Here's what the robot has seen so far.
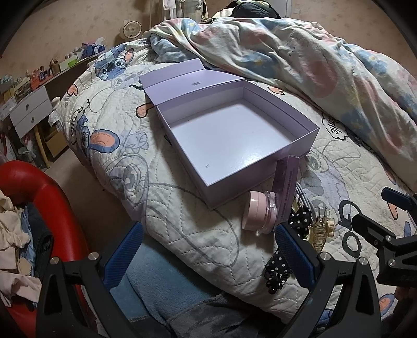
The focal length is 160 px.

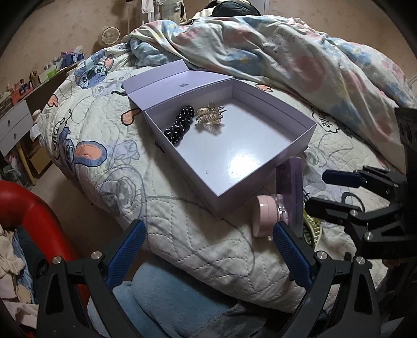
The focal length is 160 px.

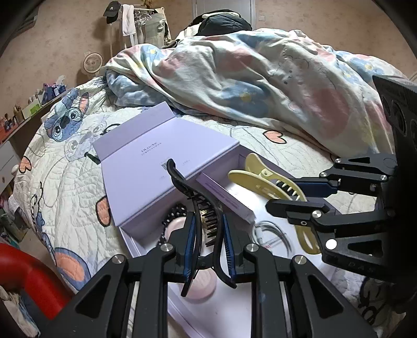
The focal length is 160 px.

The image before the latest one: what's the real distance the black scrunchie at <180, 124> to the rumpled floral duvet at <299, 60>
around 419 mm

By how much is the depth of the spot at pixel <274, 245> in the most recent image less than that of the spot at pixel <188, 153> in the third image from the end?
83 mm

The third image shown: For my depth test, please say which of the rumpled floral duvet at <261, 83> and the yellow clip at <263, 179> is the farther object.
the rumpled floral duvet

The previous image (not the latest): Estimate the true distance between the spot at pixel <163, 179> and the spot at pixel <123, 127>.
around 184 mm

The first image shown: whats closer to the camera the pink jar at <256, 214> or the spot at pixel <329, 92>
the pink jar at <256, 214>

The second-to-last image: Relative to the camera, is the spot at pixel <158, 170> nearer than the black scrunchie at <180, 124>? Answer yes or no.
yes

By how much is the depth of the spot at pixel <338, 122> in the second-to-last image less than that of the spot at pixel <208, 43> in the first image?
139 mm

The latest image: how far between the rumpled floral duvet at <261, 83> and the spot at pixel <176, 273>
around 431 mm

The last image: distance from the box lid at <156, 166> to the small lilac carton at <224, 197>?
around 119 mm

